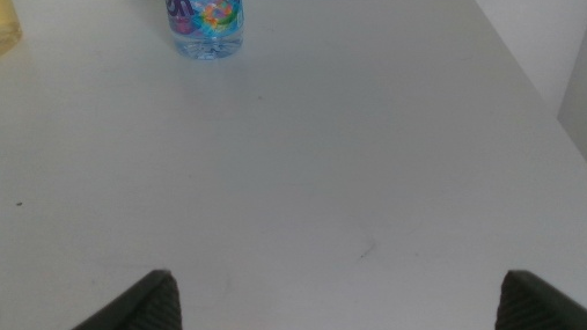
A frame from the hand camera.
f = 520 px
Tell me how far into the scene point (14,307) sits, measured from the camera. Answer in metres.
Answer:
approximately 0.264 metres
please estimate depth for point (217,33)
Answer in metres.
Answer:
approximately 0.464 metres
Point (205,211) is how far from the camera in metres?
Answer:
approximately 0.321 metres
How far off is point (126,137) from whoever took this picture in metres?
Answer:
approximately 0.384 metres
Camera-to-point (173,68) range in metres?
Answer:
approximately 0.469 metres
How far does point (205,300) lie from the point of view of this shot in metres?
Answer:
approximately 0.267 metres
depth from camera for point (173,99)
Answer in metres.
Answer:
approximately 0.428 metres
